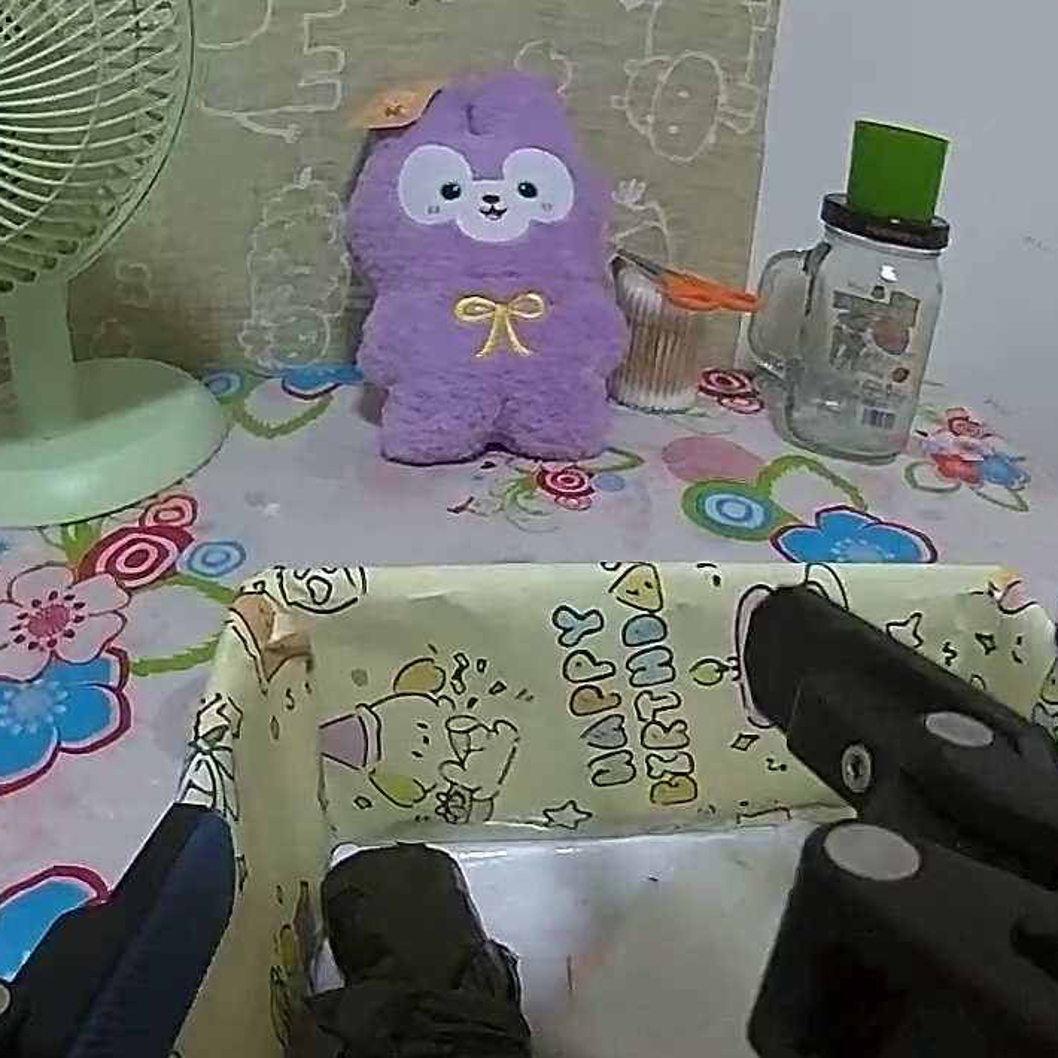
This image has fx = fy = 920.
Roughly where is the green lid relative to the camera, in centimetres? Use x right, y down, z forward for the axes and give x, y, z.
(19.6, -21.1, 40.6)
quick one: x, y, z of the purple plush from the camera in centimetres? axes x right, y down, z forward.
(-1.9, -18.2, 43.0)
